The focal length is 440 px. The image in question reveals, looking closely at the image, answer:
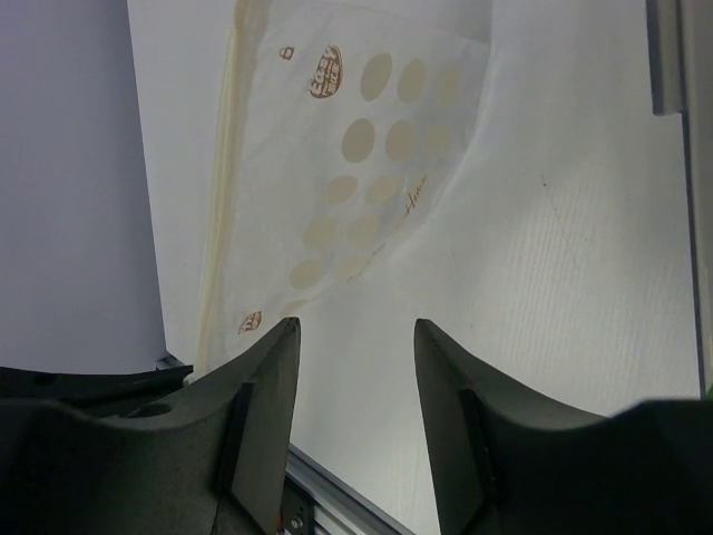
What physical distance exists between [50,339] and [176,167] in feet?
1.054

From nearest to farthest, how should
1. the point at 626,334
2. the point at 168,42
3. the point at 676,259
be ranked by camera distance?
the point at 676,259 < the point at 626,334 < the point at 168,42

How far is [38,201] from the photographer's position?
0.575m

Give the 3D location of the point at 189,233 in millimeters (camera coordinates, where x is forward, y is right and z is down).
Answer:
(564, -222, -50)

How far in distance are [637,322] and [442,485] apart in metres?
0.184

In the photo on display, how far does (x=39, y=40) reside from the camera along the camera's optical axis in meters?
0.541

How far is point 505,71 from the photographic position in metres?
0.253

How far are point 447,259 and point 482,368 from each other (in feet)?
0.694

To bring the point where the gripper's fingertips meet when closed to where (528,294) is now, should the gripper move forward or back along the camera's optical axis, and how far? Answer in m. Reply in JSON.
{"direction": "forward", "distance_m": 0.122}

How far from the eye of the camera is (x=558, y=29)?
22.9 cm

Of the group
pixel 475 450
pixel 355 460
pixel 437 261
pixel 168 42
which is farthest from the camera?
pixel 168 42

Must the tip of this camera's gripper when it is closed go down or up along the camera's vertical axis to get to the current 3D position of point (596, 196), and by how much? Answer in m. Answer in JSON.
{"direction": "up", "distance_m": 0.060}

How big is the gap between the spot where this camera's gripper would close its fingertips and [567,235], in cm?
16.0

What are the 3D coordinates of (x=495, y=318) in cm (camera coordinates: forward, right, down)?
(29.0, 8.9, 3.1)

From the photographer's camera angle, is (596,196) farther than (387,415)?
No

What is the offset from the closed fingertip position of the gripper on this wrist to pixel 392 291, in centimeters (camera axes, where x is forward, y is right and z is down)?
(19.8, 2.7, -0.4)

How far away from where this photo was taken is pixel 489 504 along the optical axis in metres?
0.067

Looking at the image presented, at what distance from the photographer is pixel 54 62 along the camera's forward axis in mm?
555

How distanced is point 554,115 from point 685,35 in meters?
0.116

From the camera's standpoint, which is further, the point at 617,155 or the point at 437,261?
the point at 437,261

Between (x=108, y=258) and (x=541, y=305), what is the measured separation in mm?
629

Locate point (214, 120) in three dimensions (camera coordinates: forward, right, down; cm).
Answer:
(47.3, -16.0, -16.5)

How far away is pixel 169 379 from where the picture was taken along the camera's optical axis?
0.222m

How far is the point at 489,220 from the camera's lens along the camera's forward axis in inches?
10.97

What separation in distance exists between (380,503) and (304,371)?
14.6cm

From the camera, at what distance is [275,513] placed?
0.369ft

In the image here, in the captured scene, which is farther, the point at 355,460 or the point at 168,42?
the point at 168,42
